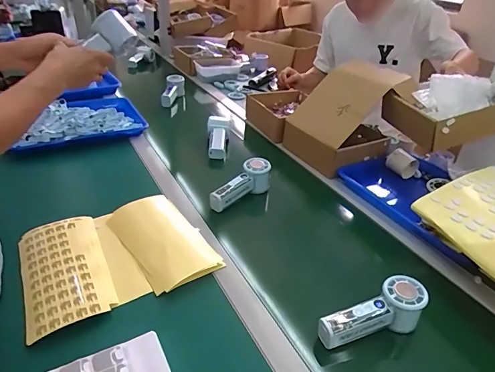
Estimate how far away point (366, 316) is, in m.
0.494
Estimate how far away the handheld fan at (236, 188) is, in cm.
77.7
